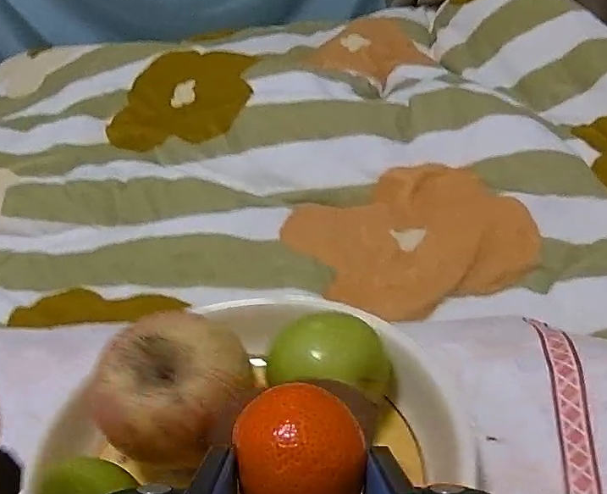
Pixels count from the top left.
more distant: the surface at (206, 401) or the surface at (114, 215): the surface at (114, 215)
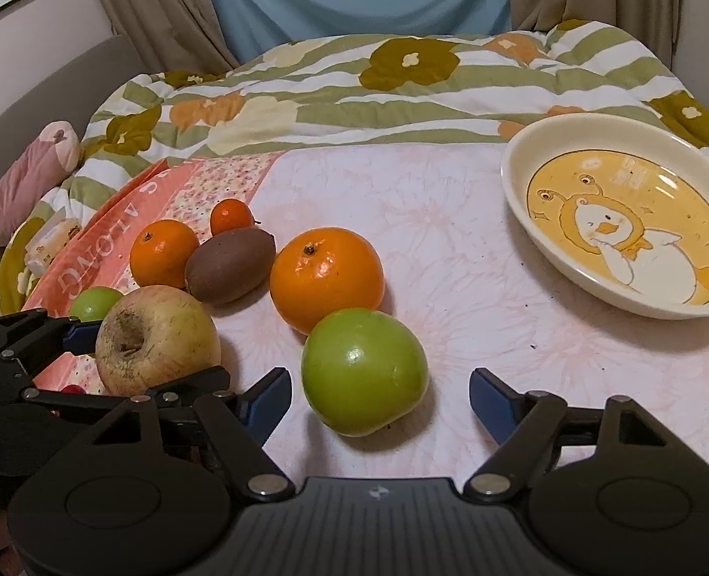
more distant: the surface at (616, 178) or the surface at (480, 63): the surface at (480, 63)
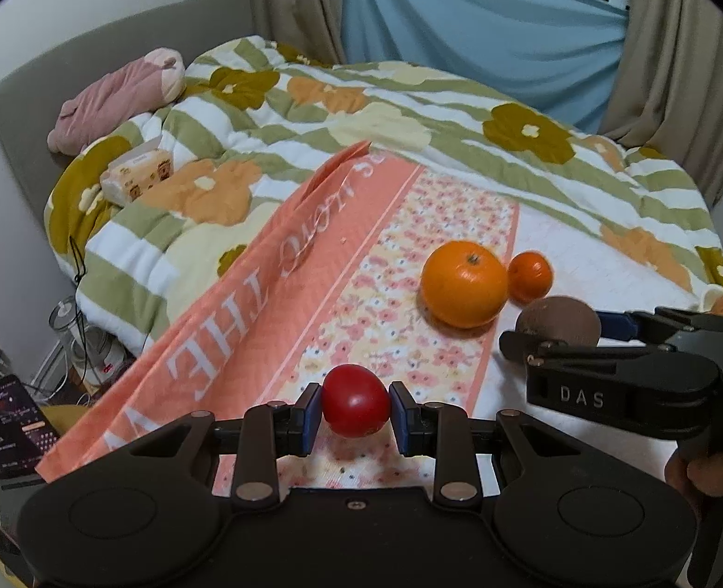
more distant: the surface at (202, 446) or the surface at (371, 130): the surface at (371, 130)
